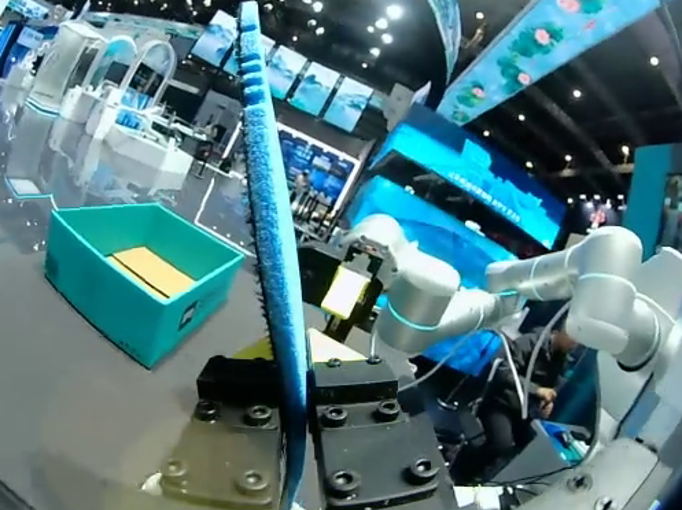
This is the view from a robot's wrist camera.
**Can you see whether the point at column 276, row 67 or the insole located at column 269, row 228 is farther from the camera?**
I'd go with the point at column 276, row 67.

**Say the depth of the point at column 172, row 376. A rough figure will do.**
39 cm from the camera.

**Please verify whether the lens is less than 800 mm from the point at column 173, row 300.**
Yes.

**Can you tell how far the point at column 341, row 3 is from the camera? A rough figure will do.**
About 397 cm from the camera.

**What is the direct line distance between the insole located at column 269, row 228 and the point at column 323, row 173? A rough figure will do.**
Looks like 638 cm.

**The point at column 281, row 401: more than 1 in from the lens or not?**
Yes.

